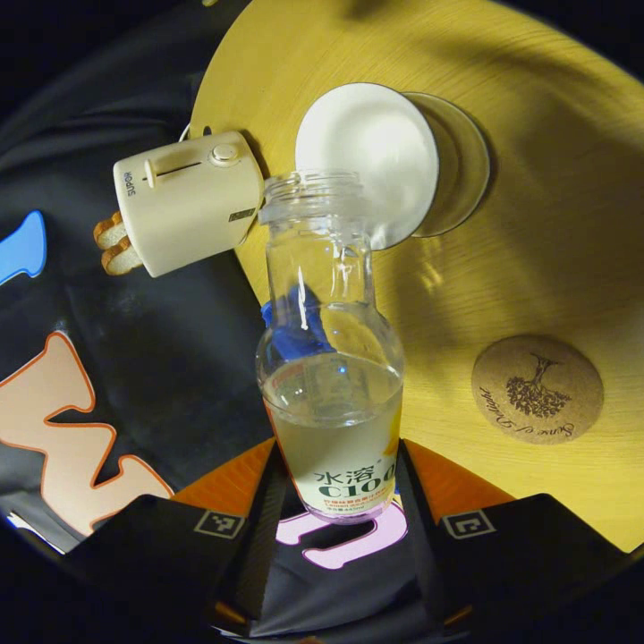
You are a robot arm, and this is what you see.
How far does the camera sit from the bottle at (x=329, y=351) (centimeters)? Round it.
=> 9 centimeters
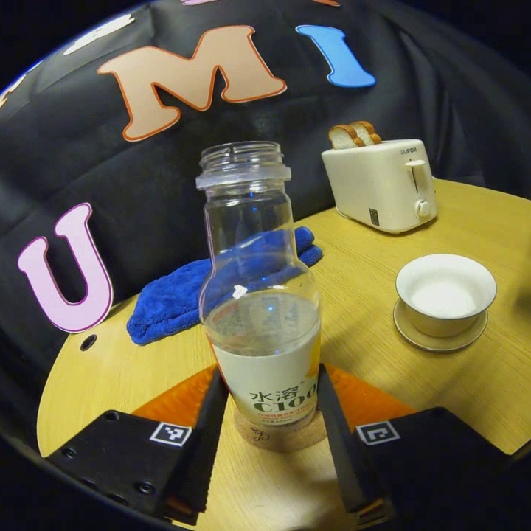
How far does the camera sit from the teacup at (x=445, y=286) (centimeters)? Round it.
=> 18 centimeters
